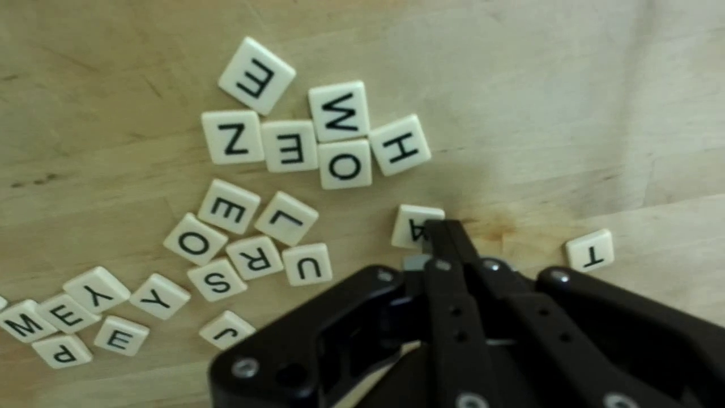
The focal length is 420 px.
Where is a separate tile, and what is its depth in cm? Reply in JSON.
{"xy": [338, 101], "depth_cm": 13.8}
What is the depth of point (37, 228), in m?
0.160
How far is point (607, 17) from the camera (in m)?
0.135
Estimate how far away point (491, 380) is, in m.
0.073
